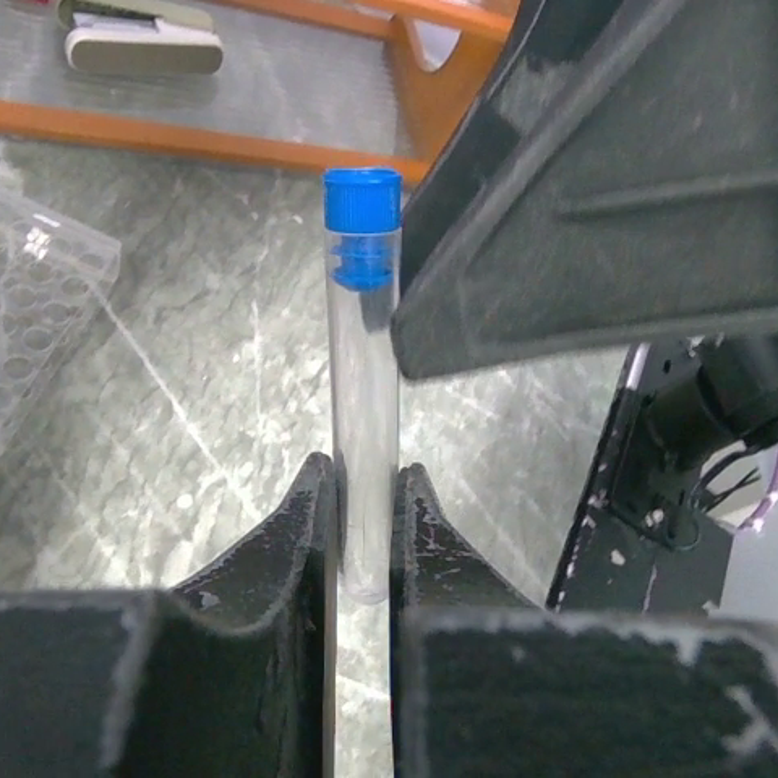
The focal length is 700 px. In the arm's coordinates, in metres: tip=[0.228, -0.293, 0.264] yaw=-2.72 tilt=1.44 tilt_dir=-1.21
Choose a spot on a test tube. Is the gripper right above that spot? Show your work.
Test tube: at (362, 187)
Spot straight below the gripper: (376, 475)
Offset right in the image ≈ -0.024 m
Offset up in the image ≈ 0.023 m
Image right, in the arm's axes = (cos(yaw), sin(yaw)) = (cos(-2.72), sin(-2.72)) = (-0.912, -0.409)
Image up, in the arm's axes = (-sin(yaw), cos(yaw)) = (0.409, -0.912)
Move = offset right * image right + offset up * image up = -0.024 * (-0.912, -0.409) + 0.023 * (0.409, -0.912) = (0.031, -0.011) m
New position = tip + move = (0.228, -0.293) + (0.031, -0.011) = (0.259, -0.304) m
Length of the move = sqrt(0.031^2 + (-0.011)^2) = 0.033 m
Lined up (within 0.02 m)? 0.033 >= 0.02, so no
